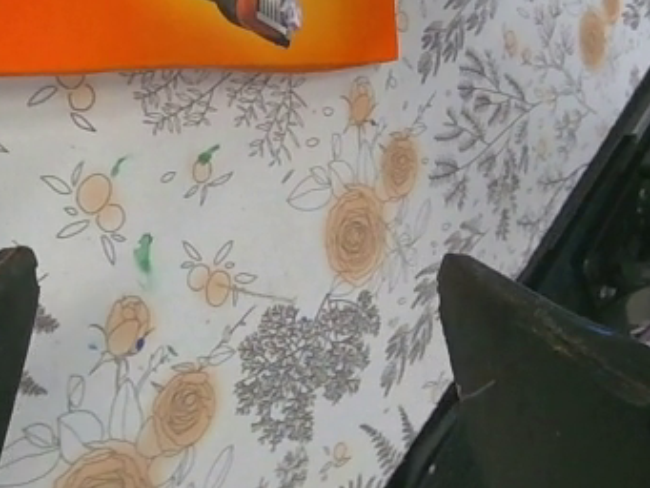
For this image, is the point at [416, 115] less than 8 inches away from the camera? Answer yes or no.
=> No
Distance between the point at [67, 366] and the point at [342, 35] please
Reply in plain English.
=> Best guess: 5.8 inches.
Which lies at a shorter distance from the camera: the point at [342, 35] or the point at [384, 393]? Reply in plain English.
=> The nearer one is the point at [342, 35].
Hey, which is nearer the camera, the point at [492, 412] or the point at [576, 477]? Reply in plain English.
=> The point at [576, 477] is closer to the camera.
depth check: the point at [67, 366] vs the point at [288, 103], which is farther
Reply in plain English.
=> The point at [288, 103] is further away.
